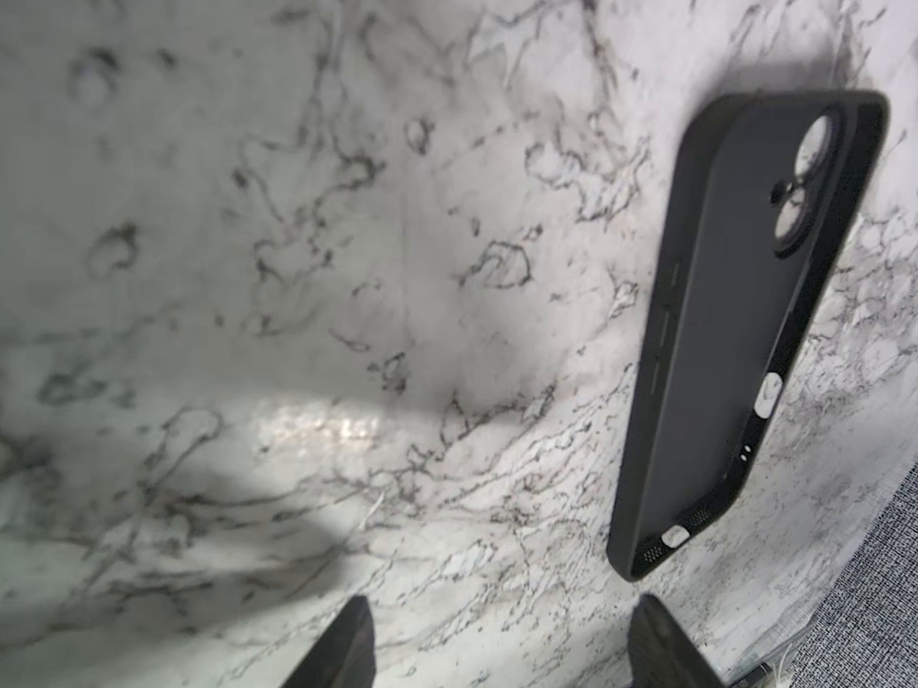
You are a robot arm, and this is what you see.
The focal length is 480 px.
Query: which way does the marble at pixel <236, 190> need to move to get to the black phone case at pixel <737, 287>? left or right?
A: left
B: right
Result: B
Query: Hey, can you tell me whether the black phone case at pixel <737, 287> is closer to the camera or farther from it than the marble at pixel <236, 190>?
A: farther
B: closer
Result: A
Query: In the image, which vertical direction moves the gripper away from the black phone case at pixel <737, 287>?
A: up
B: down
Result: B
